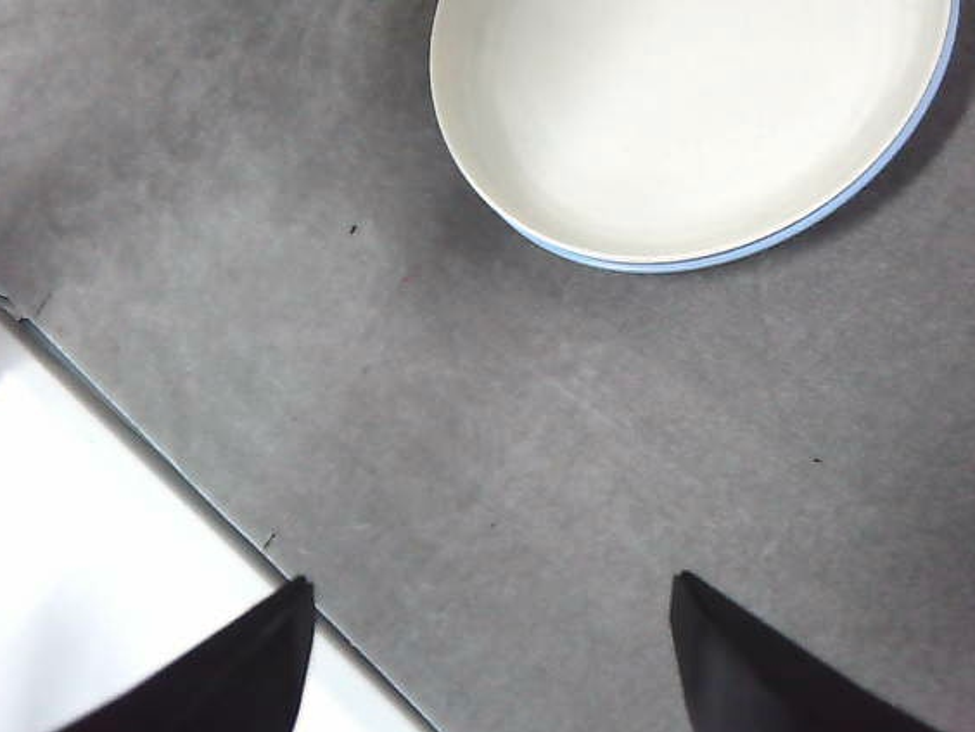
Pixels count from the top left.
Q1. Does the blue plate located at (892, 153) appear on the right-hand side relative to the gripper?
A1. yes

Q2. Tell me the gap between the fingertips and the white plate located at (683, 113). Measure in cm. Roughly is fine. Reply in plain English.
A2. Measured at the fingertips, my distance to the white plate located at (683, 113) is 27 centimeters.

Q3. Project the fingertip-to-blue plate located at (892, 153) vector onto the approach axis: how long is it? Measure in cm. Roughly is fine. Reply in plain English.
A3. Moving straight along its axis, the tool tip reaches the level of the blue plate located at (892, 153) after 18 centimeters.

Q4. In the wrist-mounted camera's picture, how far above or below the tool's aim does the blue plate located at (892, 153) appear? Measure in cm. Roughly is fine. Reply in plain English.
A4. In the gripper frame, the vertical correction needed to align with the blue plate located at (892, 153) is 6 centimeters up.

